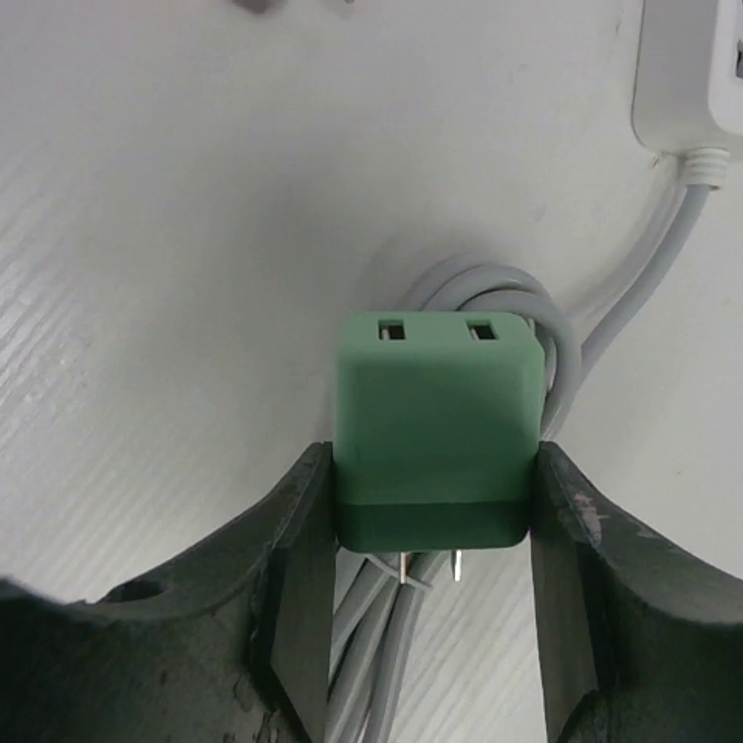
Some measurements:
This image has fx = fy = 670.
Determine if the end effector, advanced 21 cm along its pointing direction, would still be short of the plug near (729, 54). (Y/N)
N
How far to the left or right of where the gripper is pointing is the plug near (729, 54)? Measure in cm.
right by 8.5 cm
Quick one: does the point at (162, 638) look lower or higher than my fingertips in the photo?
lower
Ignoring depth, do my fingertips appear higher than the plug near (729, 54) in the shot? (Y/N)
N
